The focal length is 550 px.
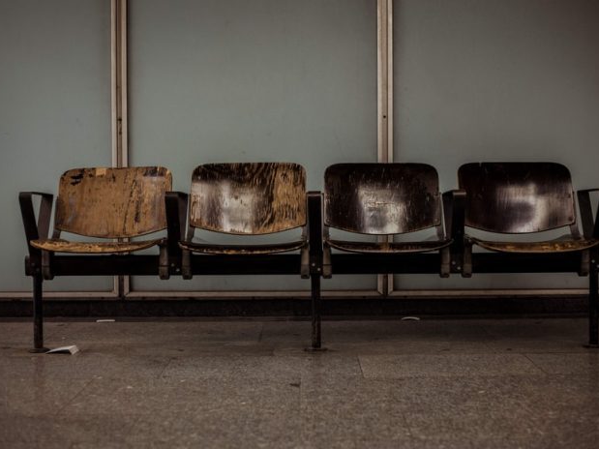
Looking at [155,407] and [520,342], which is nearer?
[155,407]

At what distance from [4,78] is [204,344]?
7.51 ft

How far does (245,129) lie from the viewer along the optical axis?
12.0 ft

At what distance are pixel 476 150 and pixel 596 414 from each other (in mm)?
2151

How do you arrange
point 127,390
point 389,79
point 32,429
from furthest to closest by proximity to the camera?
point 389,79, point 127,390, point 32,429

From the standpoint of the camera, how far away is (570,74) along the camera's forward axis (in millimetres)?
3611

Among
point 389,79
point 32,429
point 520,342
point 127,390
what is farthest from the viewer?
point 389,79

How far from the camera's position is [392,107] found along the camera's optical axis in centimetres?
361

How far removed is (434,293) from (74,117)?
2.62 metres

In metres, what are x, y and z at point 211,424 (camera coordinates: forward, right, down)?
(1.75, -0.28, 0.63)

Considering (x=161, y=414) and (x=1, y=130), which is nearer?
(x=161, y=414)

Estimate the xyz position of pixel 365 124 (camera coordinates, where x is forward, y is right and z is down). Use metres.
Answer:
(3.62, 0.43, -0.66)

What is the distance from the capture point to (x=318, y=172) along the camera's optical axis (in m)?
3.62

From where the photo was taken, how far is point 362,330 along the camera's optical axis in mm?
3240

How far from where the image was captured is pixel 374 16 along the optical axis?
11.8ft

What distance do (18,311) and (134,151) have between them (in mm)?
1294

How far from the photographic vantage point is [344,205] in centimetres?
298

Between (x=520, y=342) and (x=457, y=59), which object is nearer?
(x=520, y=342)

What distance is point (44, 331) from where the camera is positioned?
326 cm

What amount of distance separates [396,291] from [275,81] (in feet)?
5.22

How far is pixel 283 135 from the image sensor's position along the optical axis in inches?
143

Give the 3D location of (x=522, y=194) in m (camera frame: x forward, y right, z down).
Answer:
(3.04, 1.23, -0.17)

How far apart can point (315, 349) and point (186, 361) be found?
24.7 inches
